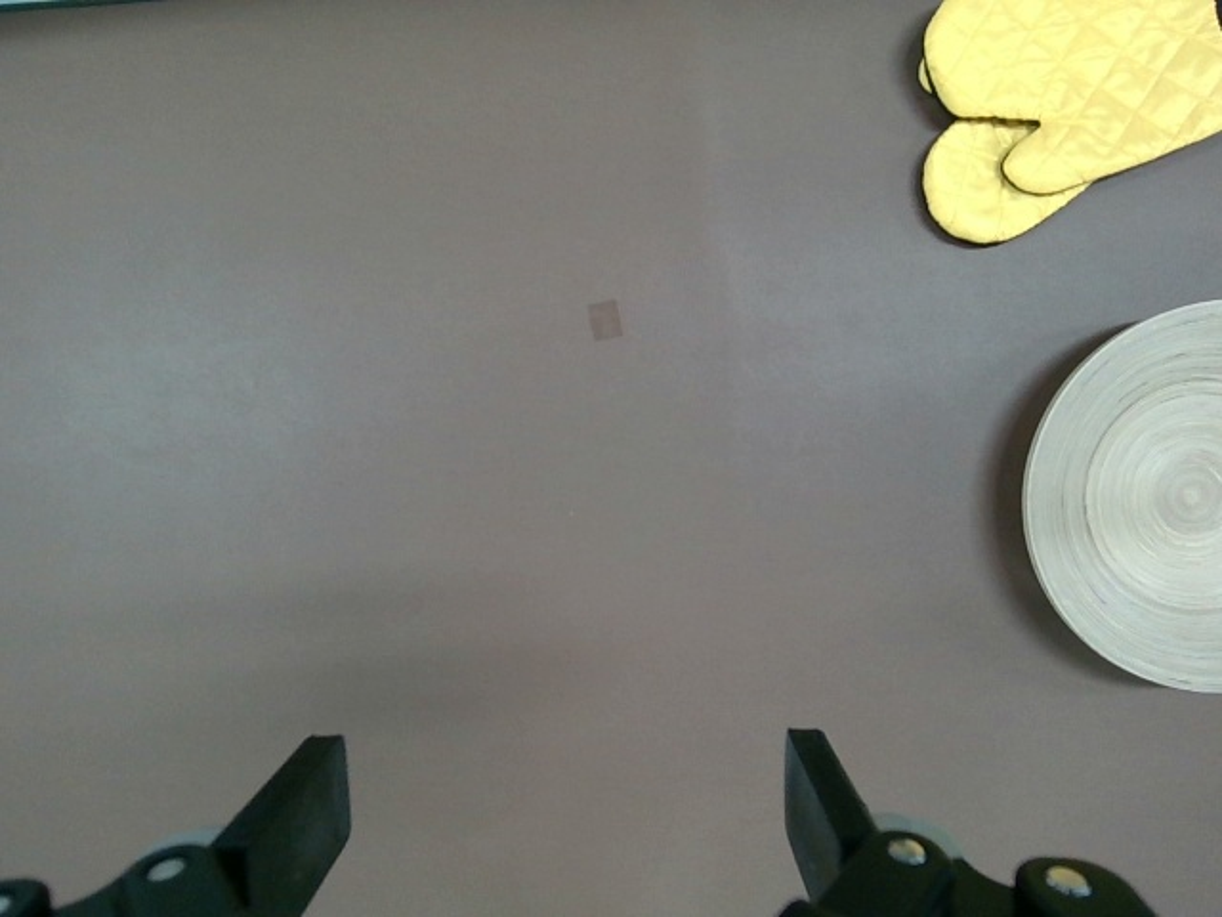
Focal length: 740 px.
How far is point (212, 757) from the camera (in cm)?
61.5
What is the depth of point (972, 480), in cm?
59.8
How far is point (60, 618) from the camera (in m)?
0.611
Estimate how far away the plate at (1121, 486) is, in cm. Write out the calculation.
Physical size ~ 25.5 cm
Opposite edges: (1122, 333), (1122, 667)
Size in the image = 667 - 333 = 334 px
Distance = focal length * physical size / size in the image = 740 * 25.5 / 334 = 56.5 cm
